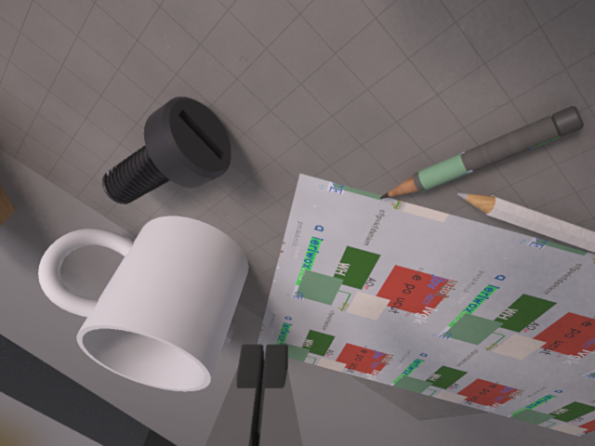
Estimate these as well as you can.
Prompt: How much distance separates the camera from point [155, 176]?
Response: 19.0 cm.

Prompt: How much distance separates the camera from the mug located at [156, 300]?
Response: 21.1 cm.

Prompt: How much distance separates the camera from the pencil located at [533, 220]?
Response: 18.9 cm.

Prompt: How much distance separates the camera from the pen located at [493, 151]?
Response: 16.8 cm.

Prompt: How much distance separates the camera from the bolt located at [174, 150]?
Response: 16.4 cm.

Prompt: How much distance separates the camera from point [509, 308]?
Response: 25.3 cm.

